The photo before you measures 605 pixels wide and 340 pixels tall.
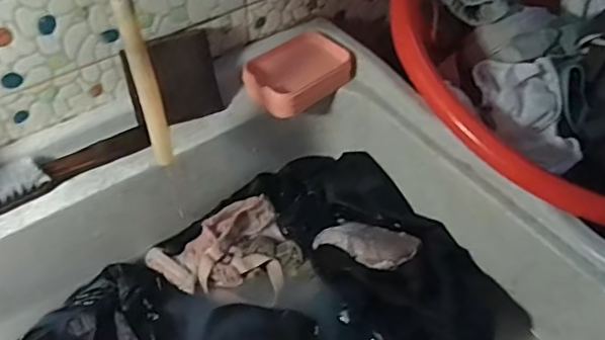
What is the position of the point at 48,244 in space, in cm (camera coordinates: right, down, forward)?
(-26.7, 7.8, 60.7)

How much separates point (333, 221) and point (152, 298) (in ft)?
0.771

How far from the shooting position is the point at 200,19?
660 millimetres

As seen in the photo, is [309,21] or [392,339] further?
[309,21]

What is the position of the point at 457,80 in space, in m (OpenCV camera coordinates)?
(0.200, -0.116, 0.746)

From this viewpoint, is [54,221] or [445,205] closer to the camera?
[54,221]

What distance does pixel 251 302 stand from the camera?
0.649 m

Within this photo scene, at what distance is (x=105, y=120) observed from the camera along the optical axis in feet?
2.159

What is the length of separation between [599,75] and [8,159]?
0.641 metres

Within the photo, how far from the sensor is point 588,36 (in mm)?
655

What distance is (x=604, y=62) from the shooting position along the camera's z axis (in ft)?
2.075

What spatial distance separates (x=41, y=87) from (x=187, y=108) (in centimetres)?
15.6

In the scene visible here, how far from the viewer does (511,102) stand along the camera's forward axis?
64.7 centimetres

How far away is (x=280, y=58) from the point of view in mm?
717

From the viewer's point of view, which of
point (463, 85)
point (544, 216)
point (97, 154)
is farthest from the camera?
point (463, 85)

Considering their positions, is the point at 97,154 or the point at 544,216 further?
the point at 97,154

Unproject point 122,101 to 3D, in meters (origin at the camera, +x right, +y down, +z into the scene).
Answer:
(-0.206, -0.078, 0.662)

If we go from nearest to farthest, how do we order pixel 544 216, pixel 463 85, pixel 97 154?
pixel 544 216
pixel 97 154
pixel 463 85

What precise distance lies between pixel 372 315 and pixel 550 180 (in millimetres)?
230

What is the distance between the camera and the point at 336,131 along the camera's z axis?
2.448 ft

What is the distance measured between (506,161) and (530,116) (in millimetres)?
100

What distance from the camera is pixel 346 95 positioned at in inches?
28.26

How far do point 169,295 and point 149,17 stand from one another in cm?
30.7
